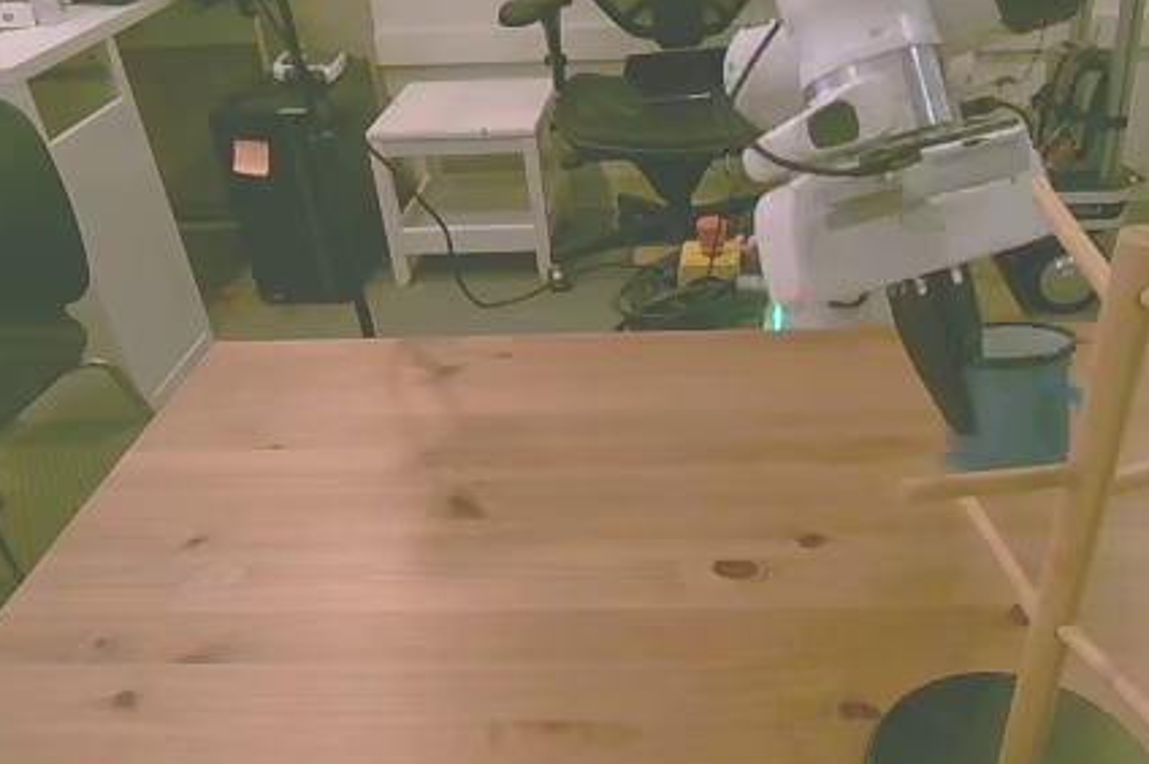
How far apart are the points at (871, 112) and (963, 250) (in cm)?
10.3
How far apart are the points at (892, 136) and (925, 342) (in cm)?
12.1
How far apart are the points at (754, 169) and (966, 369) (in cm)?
17.3
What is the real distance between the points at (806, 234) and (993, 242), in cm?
13.0
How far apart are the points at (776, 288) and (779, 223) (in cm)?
3.8
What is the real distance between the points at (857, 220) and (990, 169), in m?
0.104
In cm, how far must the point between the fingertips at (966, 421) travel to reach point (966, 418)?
1.4
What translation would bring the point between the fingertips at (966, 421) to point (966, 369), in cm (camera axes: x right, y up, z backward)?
-0.3, 3.1, 1.2
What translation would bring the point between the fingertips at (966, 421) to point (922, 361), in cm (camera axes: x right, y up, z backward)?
-2.7, 3.6, 0.4
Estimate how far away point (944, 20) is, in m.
0.656
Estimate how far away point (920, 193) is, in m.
0.625
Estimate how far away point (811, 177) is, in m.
0.585
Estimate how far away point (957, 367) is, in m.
0.635
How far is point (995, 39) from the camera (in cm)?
67.0
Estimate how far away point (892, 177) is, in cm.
61.8
